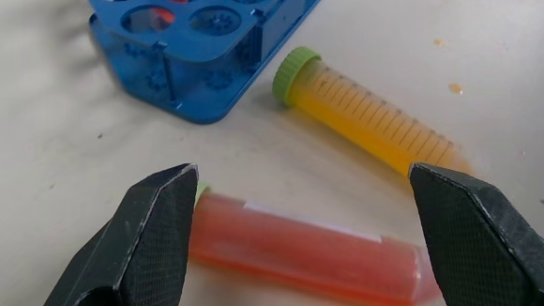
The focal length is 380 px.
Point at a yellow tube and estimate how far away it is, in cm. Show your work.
Location: (310, 86)
Edges: (358, 144), (386, 101)
Size in the image = √((386 − 358)² + (144 − 101)²) = 51 px
True size ≈ 2.8 cm
Depth = focal length × true size / size in the image = 380 × 2.8 / 51 = 20.9 cm
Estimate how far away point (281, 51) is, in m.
0.249
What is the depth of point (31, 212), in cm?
16.9
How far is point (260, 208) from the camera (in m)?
0.162
